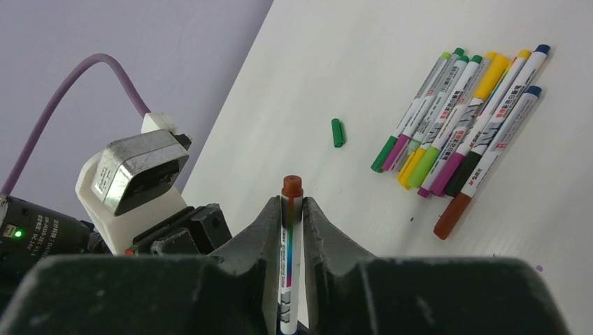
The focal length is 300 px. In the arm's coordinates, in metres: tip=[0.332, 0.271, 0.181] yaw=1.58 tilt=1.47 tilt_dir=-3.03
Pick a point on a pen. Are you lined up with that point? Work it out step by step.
Pen: at (454, 212)
Going straight down, the gripper lands at: (292, 202)
Gap right in the picture ≈ 0.023 m
Gap up in the picture ≈ 0.035 m, after correcting for the viewing angle (in raw pixels, the point is below the landing spot)
Picture right, in the arm's axes = (cos(yaw), sin(yaw)) = (cos(1.58), sin(1.58)) = (-0.009, 1.000)
Picture up, in the arm's axes = (-sin(yaw), cos(yaw)) = (-1.000, -0.009)
Move = gap right · picture right + gap up · picture up = 0.023 · (-0.009, 1.000) + 0.035 · (-1.000, -0.009) = (-0.035, 0.023) m
Target = tip + move = (0.332, 0.271) + (-0.035, 0.023) = (0.297, 0.294) m
Distance to move = √((-0.035)² + 0.023²) = 0.042 m
Lined up (within 0.02 m)? 0.042 ≥ 0.02, so no
